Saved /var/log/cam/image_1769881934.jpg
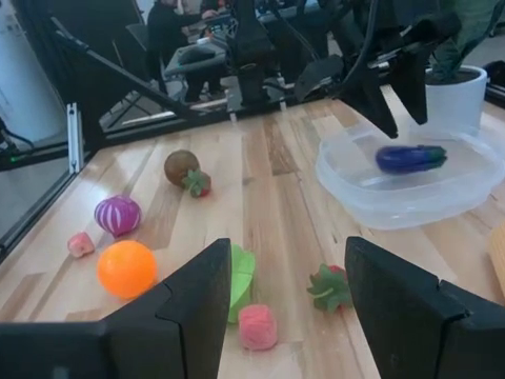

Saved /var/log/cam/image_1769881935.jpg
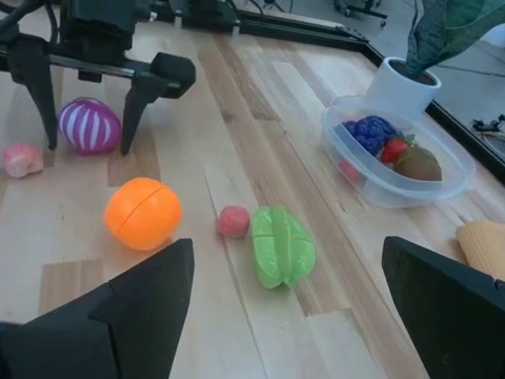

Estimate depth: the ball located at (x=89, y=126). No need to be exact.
Roughly 0.29 meters
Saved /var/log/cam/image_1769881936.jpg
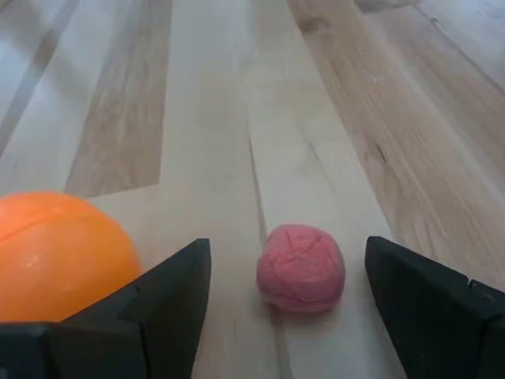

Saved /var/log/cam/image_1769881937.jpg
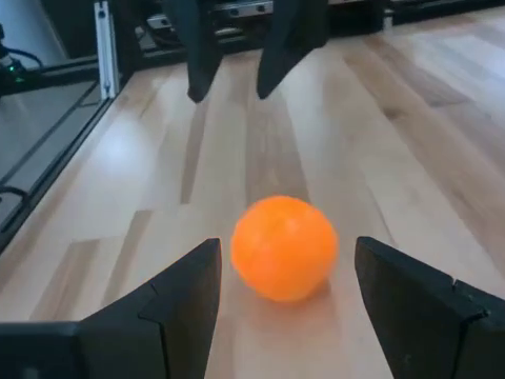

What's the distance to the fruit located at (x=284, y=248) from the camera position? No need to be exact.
Roughly 0.15 meters
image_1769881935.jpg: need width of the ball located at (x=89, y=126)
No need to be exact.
Roughly 0.05 meters
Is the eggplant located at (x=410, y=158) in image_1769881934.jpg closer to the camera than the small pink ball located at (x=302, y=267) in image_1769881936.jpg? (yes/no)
No
